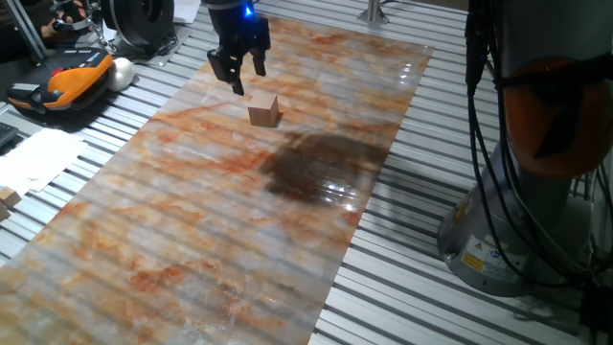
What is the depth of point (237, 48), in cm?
75.6
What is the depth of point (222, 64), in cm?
73.9
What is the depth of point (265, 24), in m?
0.80
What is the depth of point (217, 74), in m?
0.77
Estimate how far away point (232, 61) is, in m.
0.77
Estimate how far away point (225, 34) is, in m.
0.73
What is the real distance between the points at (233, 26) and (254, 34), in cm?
7.4
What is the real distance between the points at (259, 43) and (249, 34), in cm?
3.2
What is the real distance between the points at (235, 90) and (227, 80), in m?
0.04
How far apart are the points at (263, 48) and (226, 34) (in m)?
0.11
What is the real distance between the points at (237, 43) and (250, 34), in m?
0.03
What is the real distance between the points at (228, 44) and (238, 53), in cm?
2.6
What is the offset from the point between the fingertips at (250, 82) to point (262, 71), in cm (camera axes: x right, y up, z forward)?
2.3, 2.4, 1.1
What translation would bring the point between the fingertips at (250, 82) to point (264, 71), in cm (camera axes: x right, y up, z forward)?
2.6, 2.4, 0.9
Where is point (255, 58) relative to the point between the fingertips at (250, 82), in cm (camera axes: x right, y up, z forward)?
0.9, 4.5, -0.1
